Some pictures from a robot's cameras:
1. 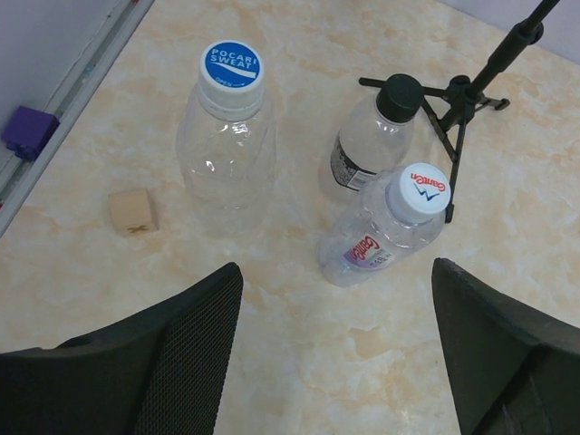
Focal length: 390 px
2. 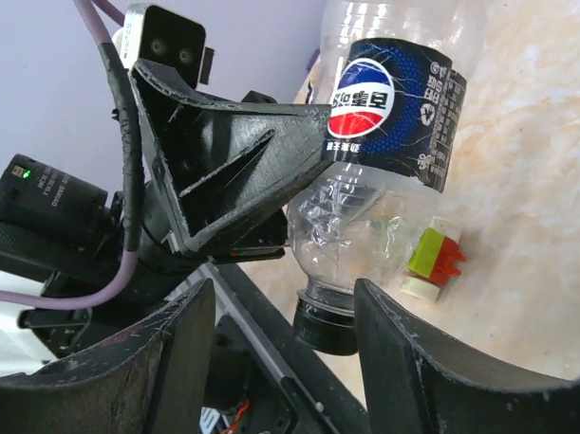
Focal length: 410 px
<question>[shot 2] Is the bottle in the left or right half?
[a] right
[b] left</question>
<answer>[a]</answer>
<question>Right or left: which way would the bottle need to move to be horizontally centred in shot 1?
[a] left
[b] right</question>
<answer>[a]</answer>
